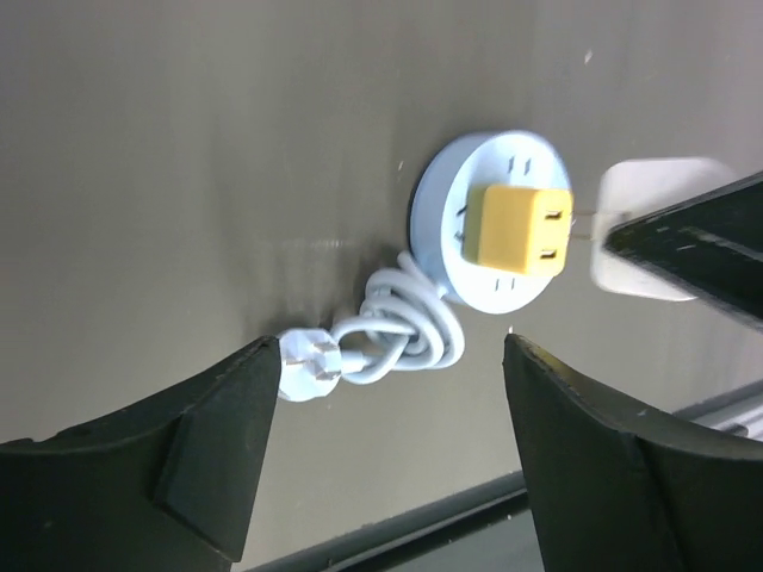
Along the camera's viewing axis, the round socket hub seen at (477, 167) is 0.237 m out.
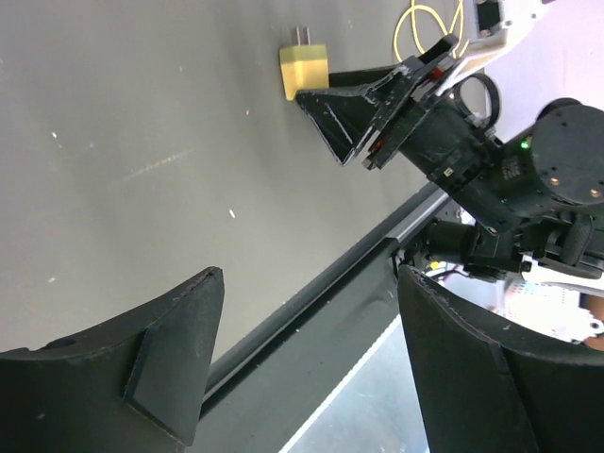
Along the camera's viewing axis, the small green light seen at (526, 143) is 0.215 m out.
